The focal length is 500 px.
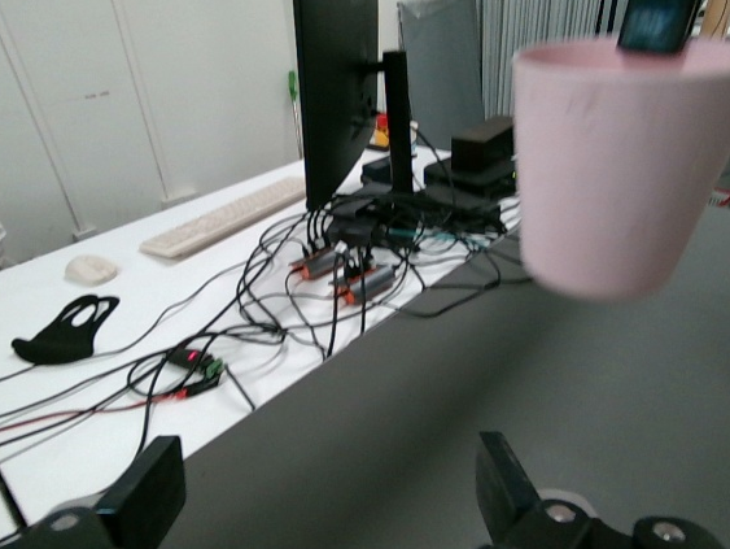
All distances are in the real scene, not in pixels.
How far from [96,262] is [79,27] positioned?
4.480 ft

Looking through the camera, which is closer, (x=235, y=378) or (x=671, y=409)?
(x=671, y=409)

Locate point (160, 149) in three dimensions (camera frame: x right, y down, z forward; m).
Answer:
(-0.898, -0.545, 2.190)

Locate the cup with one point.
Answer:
[625, 168]

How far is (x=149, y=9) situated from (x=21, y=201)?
2.931ft

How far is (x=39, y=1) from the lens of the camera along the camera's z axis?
171.3 cm

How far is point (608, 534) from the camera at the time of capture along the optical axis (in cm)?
10.5

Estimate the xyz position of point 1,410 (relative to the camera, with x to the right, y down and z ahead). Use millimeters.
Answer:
(-466, 175, 638)

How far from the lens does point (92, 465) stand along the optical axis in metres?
0.555

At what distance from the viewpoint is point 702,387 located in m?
0.588

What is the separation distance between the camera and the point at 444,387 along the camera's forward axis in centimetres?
61.6

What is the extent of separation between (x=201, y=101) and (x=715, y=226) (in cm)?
203.7

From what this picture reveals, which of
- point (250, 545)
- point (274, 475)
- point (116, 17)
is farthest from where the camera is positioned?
point (116, 17)

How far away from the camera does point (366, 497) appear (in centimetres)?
49.3

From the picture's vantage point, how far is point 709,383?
59.1 cm

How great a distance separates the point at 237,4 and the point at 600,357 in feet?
7.297

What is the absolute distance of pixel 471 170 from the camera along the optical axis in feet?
3.680

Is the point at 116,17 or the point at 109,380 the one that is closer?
the point at 109,380
